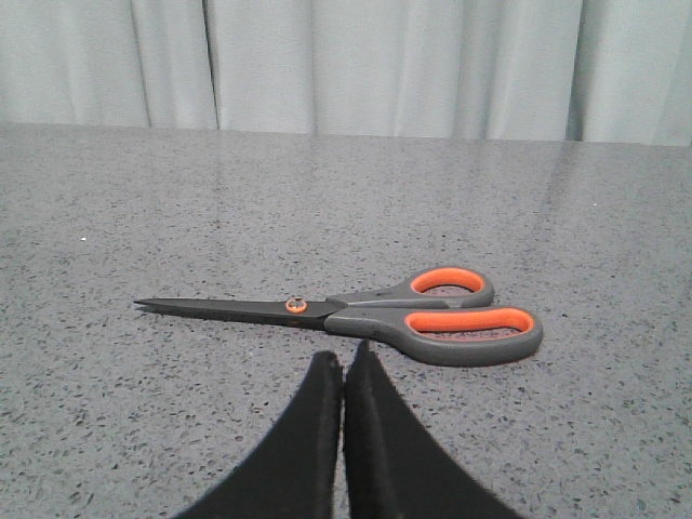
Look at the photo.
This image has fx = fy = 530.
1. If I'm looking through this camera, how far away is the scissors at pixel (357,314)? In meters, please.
About 0.258m from the camera.
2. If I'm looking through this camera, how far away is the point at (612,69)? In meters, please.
About 0.585m from the camera.
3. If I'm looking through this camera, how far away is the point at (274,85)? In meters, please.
About 0.565m from the camera.
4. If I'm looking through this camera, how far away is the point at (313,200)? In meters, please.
About 0.418m from the camera.
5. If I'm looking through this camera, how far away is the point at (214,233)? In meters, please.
About 0.356m from the camera.
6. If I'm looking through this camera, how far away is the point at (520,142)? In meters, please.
About 0.610m from the camera.
